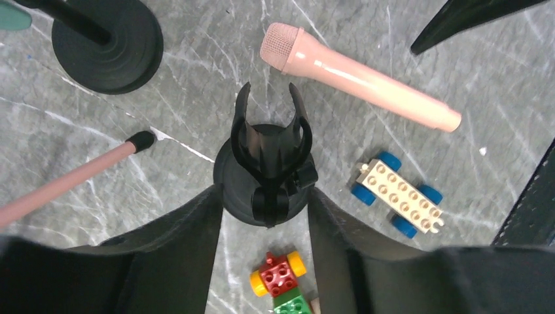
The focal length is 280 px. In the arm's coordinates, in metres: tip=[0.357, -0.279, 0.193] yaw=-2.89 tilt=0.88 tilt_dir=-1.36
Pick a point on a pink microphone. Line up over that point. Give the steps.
Pink microphone: pixel (294, 52)
Where the gripper would land: (265, 191)
Gap right in the image: about 0.029 m
Gap up in the image: about 0.122 m
Image right, in the arm's axes = (cos(yaw), sin(yaw)) = (cos(-2.89), sin(-2.89)) = (-0.969, -0.249)
Image up, in the arm's axes = (-sin(yaw), cos(yaw)) = (0.249, -0.969)
Move = gap right * image right + gap up * image up = 0.029 * (-0.969, -0.249) + 0.122 * (0.249, -0.969) = (0.002, -0.125) m
New position = tip + move = (0.357, -0.279) + (0.002, -0.125) = (0.359, -0.404) m
Length of the move = sqrt(0.002^2 + (-0.125)^2) = 0.125 m
Lined up already (within 0.02 m)? 0.125 >= 0.02, so no
